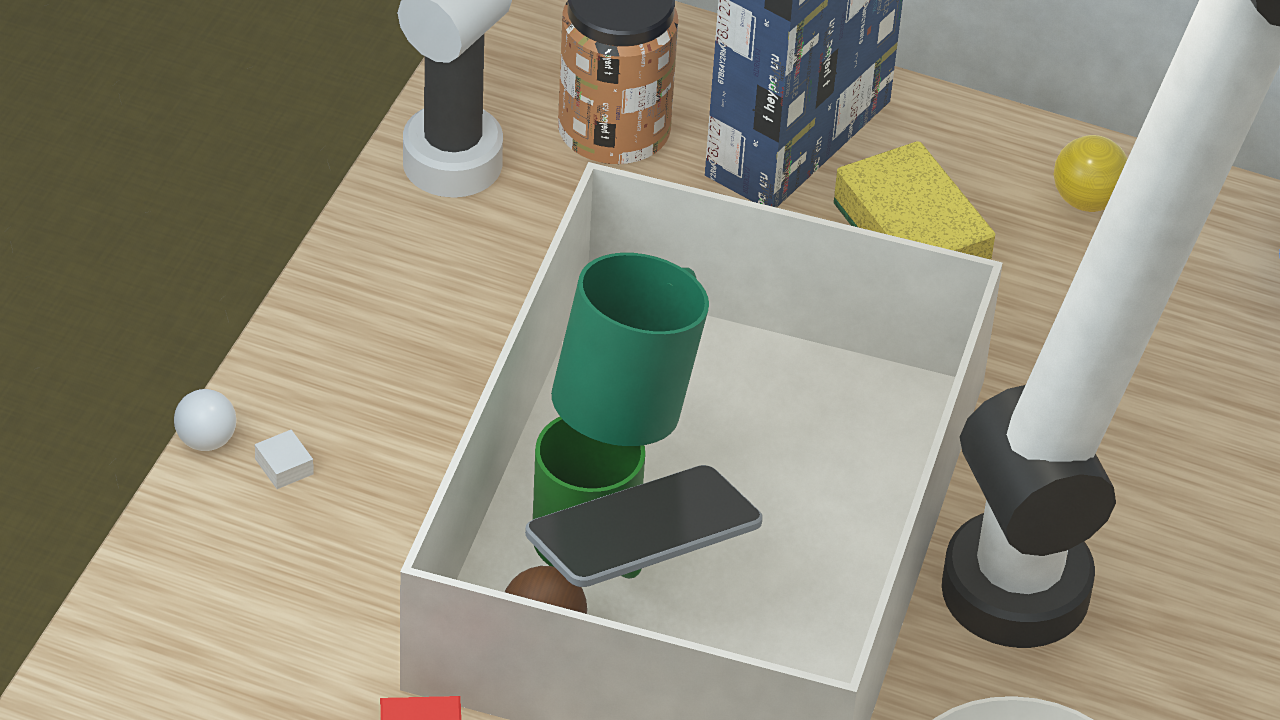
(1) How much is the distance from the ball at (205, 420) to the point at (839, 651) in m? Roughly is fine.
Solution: 0.5
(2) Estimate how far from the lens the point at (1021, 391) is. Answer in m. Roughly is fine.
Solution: 2.5
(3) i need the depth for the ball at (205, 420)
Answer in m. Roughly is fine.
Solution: 2.7
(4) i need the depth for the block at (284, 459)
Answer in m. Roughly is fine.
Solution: 2.7
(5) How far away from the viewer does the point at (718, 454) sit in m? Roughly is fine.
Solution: 2.7
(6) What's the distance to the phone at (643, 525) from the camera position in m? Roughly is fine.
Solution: 2.5
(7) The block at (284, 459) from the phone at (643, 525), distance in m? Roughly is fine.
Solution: 0.3
